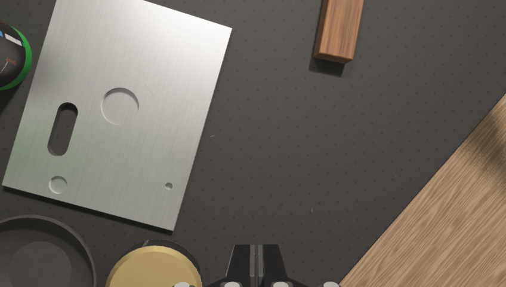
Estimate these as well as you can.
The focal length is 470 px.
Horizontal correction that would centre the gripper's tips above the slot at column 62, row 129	6.1 in
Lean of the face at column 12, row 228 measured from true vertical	45 deg
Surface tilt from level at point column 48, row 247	0 deg
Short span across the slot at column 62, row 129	0.7 in
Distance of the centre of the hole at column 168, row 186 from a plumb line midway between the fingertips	2.1 in
